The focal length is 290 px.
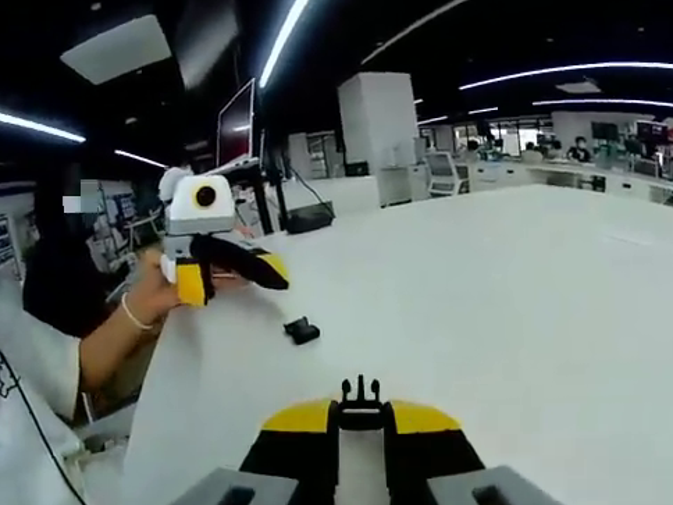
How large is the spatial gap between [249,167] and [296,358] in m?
0.706

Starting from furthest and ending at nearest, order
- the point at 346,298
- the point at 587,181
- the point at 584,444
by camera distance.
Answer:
the point at 587,181 → the point at 346,298 → the point at 584,444

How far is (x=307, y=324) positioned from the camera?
0.213 meters

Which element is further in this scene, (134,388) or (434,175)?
(434,175)

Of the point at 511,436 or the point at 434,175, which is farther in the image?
the point at 434,175

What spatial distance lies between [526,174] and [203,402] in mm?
2817

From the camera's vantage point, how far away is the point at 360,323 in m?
0.214

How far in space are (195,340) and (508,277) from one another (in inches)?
11.35

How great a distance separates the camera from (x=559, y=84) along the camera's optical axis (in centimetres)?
327.2

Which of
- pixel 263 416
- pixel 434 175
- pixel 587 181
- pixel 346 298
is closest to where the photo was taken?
pixel 263 416

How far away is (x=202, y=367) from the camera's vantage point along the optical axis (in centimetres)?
19.3

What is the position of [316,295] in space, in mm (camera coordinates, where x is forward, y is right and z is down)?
(280, -20, 41)

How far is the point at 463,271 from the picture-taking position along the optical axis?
0.266m

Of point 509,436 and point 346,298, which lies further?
point 346,298

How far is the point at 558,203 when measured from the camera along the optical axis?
0.508 metres

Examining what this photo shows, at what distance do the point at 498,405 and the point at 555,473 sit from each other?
0.158 ft

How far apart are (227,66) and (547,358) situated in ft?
3.587

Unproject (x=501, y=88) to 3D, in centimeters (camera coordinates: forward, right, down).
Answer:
(417.2, 290.3, -311.4)

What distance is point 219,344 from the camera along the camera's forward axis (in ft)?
0.730

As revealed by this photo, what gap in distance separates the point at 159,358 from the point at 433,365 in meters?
0.219

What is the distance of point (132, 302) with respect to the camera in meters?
0.297

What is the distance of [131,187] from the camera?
4713 millimetres

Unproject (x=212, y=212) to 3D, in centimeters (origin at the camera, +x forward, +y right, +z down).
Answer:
(30.0, -13.6, -4.6)
